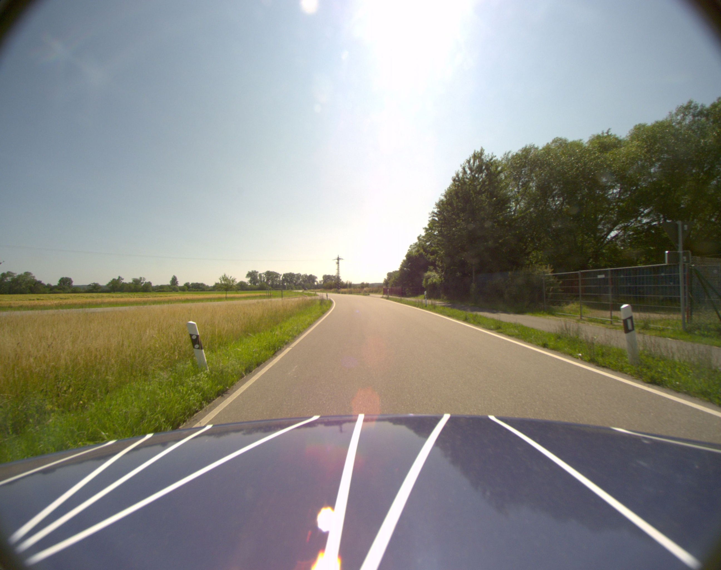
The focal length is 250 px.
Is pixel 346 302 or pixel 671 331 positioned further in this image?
pixel 346 302

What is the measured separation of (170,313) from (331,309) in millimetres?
9873

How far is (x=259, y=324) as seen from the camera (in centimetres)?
1003

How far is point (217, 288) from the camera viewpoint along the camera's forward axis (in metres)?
40.5

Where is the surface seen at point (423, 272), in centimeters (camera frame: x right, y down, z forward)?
(832, -204, 3407)

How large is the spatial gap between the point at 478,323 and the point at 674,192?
89.9ft

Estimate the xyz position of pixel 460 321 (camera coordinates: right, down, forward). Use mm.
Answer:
(4207, 1453, 10793)

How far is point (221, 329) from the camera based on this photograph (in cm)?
858

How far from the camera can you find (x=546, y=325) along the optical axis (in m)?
9.42

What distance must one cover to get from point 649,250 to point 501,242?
1673 cm

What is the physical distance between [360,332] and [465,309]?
31.1 feet

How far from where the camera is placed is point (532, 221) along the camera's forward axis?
65.7 feet

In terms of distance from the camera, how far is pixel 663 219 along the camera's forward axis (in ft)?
72.6

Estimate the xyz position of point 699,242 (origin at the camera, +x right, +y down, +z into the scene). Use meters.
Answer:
(29.66, -3.93, 22.20)

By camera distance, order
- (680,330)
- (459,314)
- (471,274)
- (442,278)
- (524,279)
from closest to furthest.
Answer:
(680,330)
(459,314)
(524,279)
(442,278)
(471,274)

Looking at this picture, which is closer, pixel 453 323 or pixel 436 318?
pixel 453 323

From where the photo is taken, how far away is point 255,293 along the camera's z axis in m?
66.9

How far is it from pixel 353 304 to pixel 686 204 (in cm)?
2851

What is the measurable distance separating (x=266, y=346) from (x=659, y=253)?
110 ft

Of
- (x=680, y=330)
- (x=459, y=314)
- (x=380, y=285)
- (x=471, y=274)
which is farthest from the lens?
(x=380, y=285)

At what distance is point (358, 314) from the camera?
48.7ft

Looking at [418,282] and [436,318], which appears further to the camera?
[418,282]

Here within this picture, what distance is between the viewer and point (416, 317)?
12498 mm
